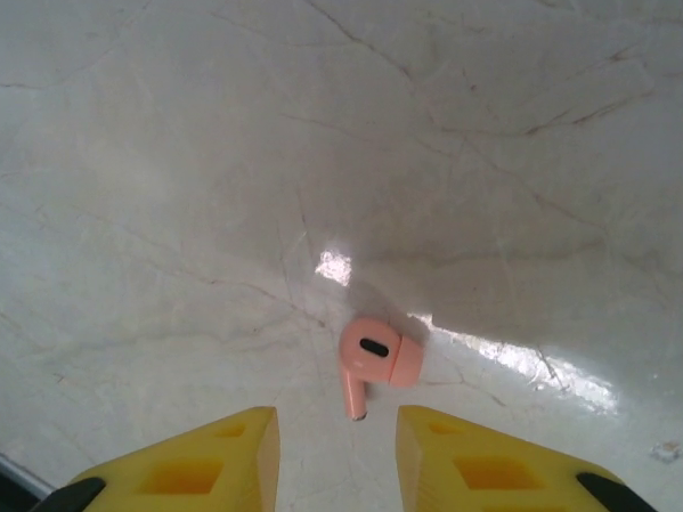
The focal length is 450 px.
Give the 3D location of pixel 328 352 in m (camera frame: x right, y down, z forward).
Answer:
(-0.004, 0.028, 0.127)

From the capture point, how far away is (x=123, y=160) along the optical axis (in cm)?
12.7

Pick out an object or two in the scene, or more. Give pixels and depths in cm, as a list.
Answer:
- coral-pink earbud (375, 356): 10.8 cm

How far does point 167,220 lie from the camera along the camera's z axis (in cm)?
12.9

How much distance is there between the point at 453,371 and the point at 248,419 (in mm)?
58

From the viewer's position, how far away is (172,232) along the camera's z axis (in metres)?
0.130

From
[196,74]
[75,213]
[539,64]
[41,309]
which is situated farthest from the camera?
[41,309]

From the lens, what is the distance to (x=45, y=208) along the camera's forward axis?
14.3 cm

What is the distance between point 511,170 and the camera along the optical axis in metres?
0.096

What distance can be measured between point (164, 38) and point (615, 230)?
114 millimetres

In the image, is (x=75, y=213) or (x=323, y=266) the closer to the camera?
(x=323, y=266)

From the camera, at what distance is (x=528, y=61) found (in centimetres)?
8.9

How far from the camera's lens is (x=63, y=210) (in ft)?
0.463

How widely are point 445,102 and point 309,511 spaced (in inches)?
5.39

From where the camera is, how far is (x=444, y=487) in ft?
0.197

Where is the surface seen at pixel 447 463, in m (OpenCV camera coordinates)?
(0.016, 0.031, 0.067)

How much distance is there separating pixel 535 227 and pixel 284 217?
0.198 feet
